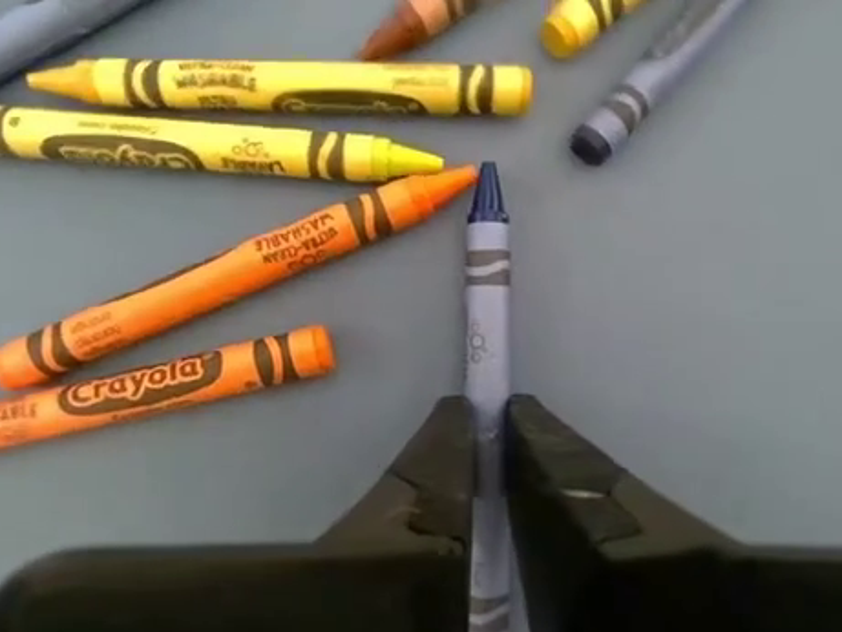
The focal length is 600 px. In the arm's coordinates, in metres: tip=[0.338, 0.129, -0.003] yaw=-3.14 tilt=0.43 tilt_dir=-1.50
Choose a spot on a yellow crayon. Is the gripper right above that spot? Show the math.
Yellow crayon: at (331, 88)
Spot straight below the gripper: (496, 427)
Gap right in the picture: about -0.031 m
Gap up in the picture: about 0.061 m
Picture right, in the arm's axes = (cos(yaw), sin(yaw)) = (cos(-3.14), sin(-3.14)) = (-1.000, -0.002)
Picture up, in the arm's axes = (-sin(yaw), cos(yaw)) = (0.002, -1.000)
Move = gap right * picture right + gap up * picture up = -0.031 * (-1.000, -0.002) + 0.061 * (0.002, -1.000) = (0.031, -0.061) m
New position = tip + move = (0.338, 0.129) + (0.031, -0.061) = (0.369, 0.068) m
Distance to move = sqrt(0.031^2 + (-0.061)^2) = 0.068 m
Lined up (within 0.02 m)? 0.068 >= 0.02, so no
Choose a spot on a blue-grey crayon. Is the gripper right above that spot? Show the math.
Blue-grey crayon: at (680, 46)
Spot straight below the gripper: (496, 427)
Gap right in the picture: about 0.034 m
Gap up in the picture: about 0.071 m
Picture right, in the arm's axes = (cos(yaw), sin(yaw)) = (cos(-3.14), sin(-3.14)) = (-1.000, -0.002)
Picture up, in the arm's axes = (-sin(yaw), cos(yaw)) = (0.002, -1.000)
Move = gap right * picture right + gap up * picture up = 0.034 * (-1.000, -0.002) + 0.071 * (0.002, -1.000) = (-0.034, -0.071) m
New position = tip + move = (0.338, 0.129) + (-0.034, -0.071) = (0.304, 0.058) m
Distance to move = sqrt((-0.034)^2 + (-0.071)^2) = 0.079 m
Lined up (within 0.02 m)? 0.079 >= 0.02, so no
